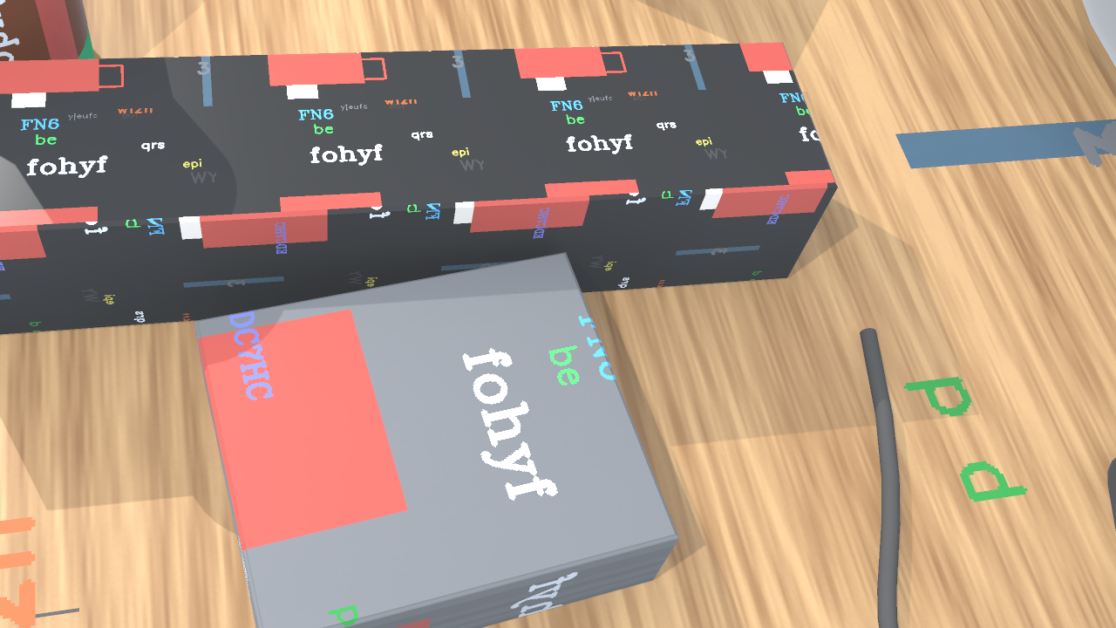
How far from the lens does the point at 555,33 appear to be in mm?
340

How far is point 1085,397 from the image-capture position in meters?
0.302

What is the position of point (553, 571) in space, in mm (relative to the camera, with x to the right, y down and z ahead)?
(-1, 48, 230)

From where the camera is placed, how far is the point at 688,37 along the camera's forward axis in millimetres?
348

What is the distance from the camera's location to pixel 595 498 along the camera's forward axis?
0.783 ft

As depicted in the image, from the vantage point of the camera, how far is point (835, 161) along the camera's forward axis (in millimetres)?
331

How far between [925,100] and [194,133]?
205mm

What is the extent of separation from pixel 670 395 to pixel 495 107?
7.7cm

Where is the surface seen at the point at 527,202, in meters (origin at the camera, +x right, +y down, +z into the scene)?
(-0.006, -0.024, 0.259)

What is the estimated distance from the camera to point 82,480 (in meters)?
0.250

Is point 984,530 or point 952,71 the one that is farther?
point 952,71

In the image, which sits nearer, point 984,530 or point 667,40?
point 984,530

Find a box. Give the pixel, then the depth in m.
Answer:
[430,453], 0.238 m

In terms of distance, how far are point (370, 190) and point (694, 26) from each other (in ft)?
0.448

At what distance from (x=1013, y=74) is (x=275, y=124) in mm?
221

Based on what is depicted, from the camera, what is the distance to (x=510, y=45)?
0.335 metres

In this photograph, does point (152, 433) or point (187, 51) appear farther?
point (187, 51)

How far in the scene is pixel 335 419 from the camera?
9.41 inches
